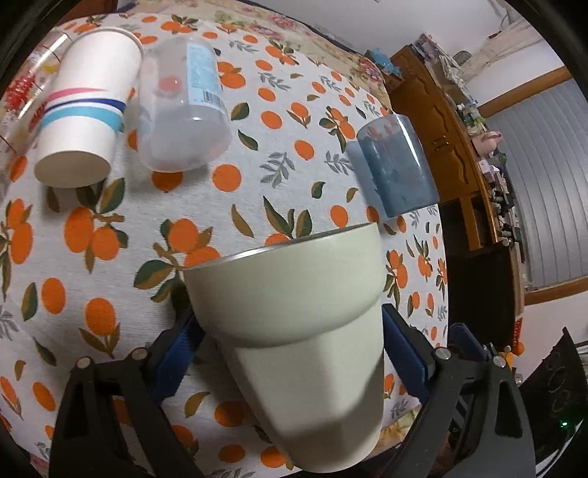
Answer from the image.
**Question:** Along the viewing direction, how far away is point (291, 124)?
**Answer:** 18.7 cm

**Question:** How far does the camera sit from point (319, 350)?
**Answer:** 7.0 cm

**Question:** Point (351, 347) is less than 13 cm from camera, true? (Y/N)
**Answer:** Y

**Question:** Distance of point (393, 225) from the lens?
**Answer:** 23.6 cm

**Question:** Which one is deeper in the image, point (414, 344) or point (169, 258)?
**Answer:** Point (169, 258)

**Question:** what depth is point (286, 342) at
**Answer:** 6.8 cm

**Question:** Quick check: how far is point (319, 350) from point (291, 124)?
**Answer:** 18.8 cm

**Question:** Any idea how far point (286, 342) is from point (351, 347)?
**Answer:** 2.6 cm

